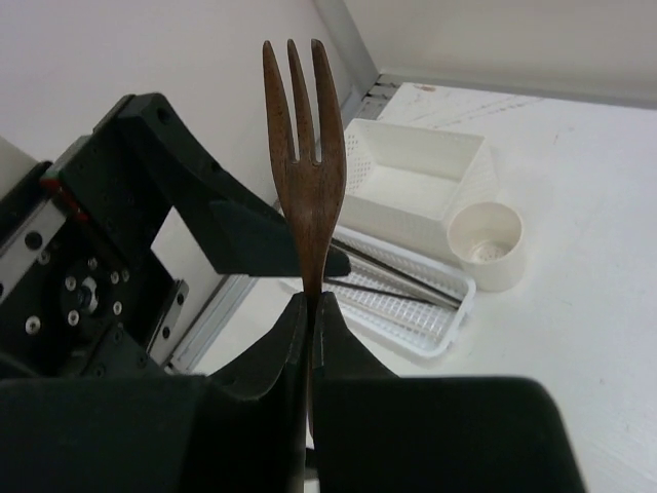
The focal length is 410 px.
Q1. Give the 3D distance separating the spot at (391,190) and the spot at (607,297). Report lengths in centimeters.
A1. 30.7 centimetres

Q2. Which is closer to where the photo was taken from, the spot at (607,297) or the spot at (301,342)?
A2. The spot at (301,342)

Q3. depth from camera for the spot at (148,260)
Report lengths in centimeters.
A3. 19.2 centimetres

